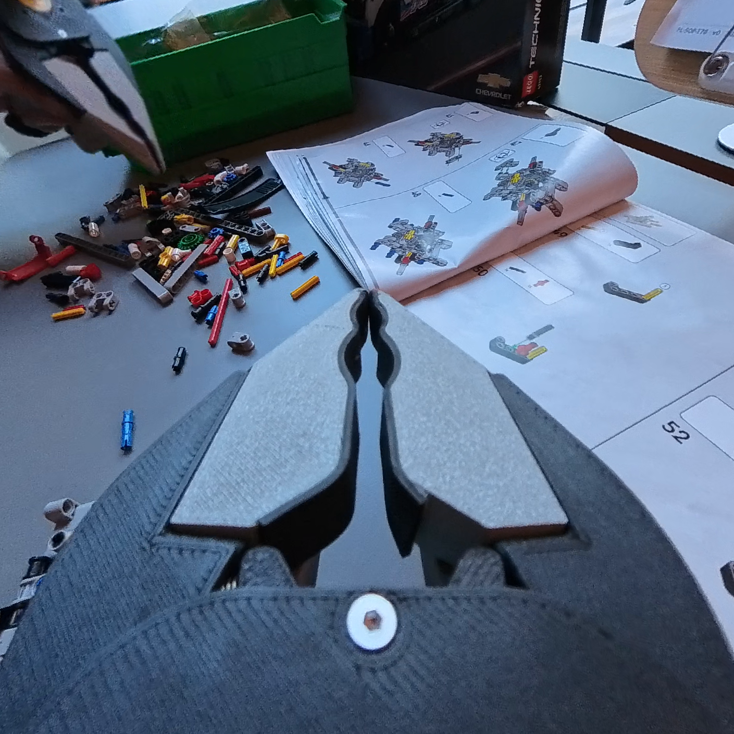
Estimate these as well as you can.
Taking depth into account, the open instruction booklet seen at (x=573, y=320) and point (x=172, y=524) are 21.2 cm apart.
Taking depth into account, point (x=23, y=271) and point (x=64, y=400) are 18.5 cm apart.
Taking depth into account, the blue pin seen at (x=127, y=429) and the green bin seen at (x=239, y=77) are 38.5 cm apart.
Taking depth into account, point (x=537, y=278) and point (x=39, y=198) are 55.7 cm apart.
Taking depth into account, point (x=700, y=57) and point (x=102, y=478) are 41.4 cm apart.
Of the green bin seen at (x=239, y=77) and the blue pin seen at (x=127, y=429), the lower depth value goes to the blue pin.
